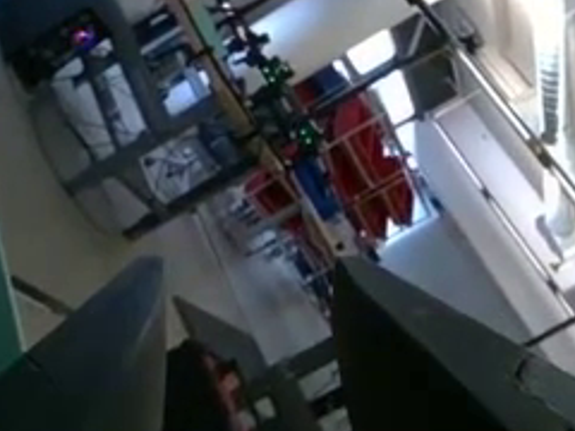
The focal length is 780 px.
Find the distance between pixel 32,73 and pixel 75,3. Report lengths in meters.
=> 0.38
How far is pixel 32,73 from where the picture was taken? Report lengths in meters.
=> 3.54
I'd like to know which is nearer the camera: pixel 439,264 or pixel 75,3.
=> pixel 75,3
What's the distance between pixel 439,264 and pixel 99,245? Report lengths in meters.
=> 2.04
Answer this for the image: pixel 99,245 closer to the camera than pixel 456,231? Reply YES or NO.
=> YES
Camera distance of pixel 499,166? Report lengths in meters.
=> 4.56
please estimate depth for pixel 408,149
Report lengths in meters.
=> 4.55
